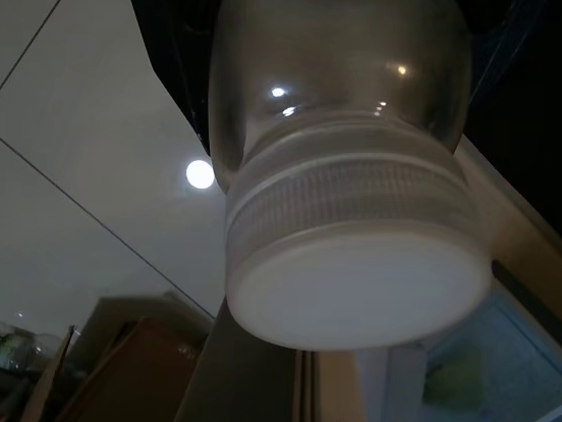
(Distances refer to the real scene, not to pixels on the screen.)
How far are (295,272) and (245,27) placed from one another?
3.9 centimetres

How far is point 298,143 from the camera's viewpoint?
2.23 inches

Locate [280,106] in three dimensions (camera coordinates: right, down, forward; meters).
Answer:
(0.000, -0.016, 0.062)

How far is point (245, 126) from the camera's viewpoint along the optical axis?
65mm

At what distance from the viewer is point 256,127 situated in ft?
0.210

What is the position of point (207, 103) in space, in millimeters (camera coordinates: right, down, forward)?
(-13, -20, 74)

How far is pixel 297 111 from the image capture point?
0.201ft

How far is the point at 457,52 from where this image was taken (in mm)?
68

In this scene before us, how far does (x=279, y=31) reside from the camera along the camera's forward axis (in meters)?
0.063

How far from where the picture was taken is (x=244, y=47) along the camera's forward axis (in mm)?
65

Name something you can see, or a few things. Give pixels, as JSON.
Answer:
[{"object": "clear jar", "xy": [344, 161]}]

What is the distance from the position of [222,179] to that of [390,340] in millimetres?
40

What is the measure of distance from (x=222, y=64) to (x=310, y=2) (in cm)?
1.7

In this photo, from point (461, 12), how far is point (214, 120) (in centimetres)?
4.5

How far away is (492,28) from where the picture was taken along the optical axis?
2.61 inches
